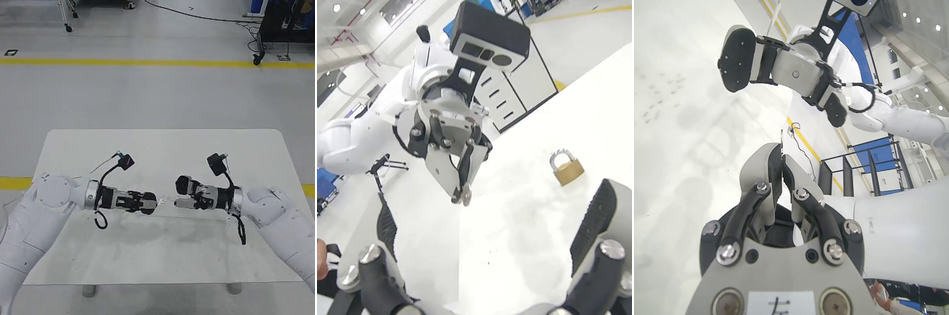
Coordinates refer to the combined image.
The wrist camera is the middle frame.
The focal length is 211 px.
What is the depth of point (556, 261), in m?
0.27
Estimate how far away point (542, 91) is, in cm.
209.6
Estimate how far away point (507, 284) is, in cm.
29.6
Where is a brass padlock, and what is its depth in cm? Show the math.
Position in the image: (567, 167)
Edge pixels: (553, 173), (576, 157)
Span in the image = √((576 − 553)² + (173 − 157)²) = 28 px
Physical span ≈ 4.3 cm
Distance from the camera = focal length × physical span ÷ span in the image = 211 × 4.3 ÷ 28 = 32.4 cm
